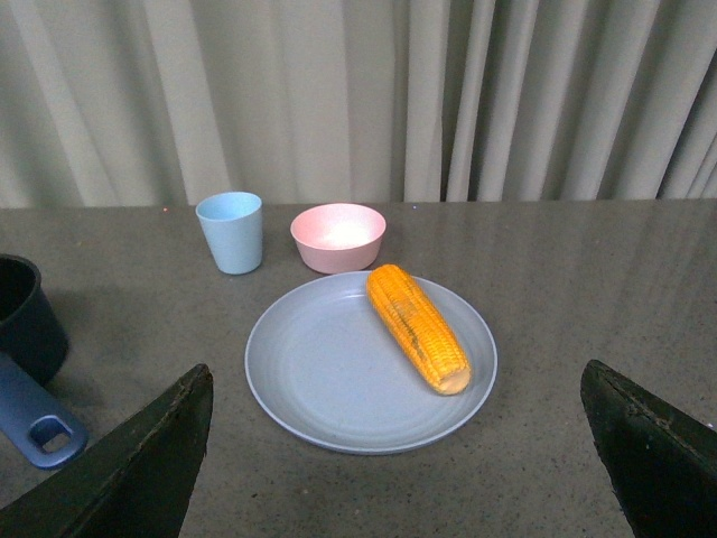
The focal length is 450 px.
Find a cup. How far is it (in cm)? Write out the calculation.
Pixel: (240, 254)
Endpoints: (229, 192), (229, 272)
Apparent size = 272 − 192 = 80 px
Physical size ≈ 10.1 cm
Distance from the camera = focal length × physical size / apparent size = 450 × 10.1 / 80 = 56.8 cm
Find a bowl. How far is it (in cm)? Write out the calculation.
Pixel: (337, 235)
Endpoints: (296, 243), (383, 231)
Apparent size = √((383 − 296)² + (243 − 231)²) = 88 px
Physical size ≈ 11.0 cm
Distance from the camera = focal length × physical size / apparent size = 450 × 11.0 / 88 = 56.2 cm
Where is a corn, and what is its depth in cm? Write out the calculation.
Pixel: (407, 311)
Endpoints: (399, 343), (441, 314)
Apparent size = √((441 − 399)² + (343 − 314)²) = 51 px
Physical size ≈ 4.6 cm
Distance from the camera = focal length × physical size / apparent size = 450 × 4.6 / 51 = 40.6 cm
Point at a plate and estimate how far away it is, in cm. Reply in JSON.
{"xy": [329, 374], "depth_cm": 40.9}
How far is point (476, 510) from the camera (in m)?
0.308
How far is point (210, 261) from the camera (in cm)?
58.2
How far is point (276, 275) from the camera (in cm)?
55.6
